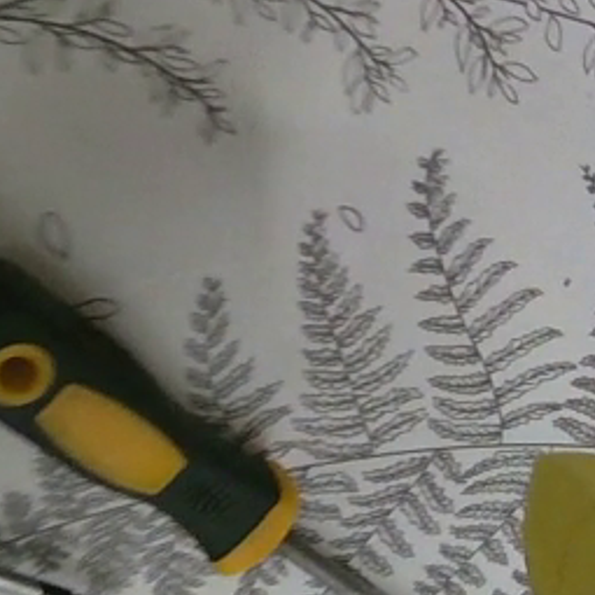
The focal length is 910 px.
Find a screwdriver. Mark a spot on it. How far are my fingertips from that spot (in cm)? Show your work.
Where the fingertips would meet: at (237, 504), depth ≈ 9.4 cm
Screwdriver: at (8, 344), depth ≈ 10.6 cm
Ahead = object depth - fingertip depth = 10.6 - 9.4 = 1.2 cm
Right of the fingertips ≈ -2.7 cm
Down from the fingertips ≈ -1.4 cm
Total distance = √(ahead² + right² + down²) = √(1.2² + (-2.7)² + (-1.4)²) = 3.3 cm
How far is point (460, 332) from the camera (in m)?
0.145
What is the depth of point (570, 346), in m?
0.154
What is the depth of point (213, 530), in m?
0.128
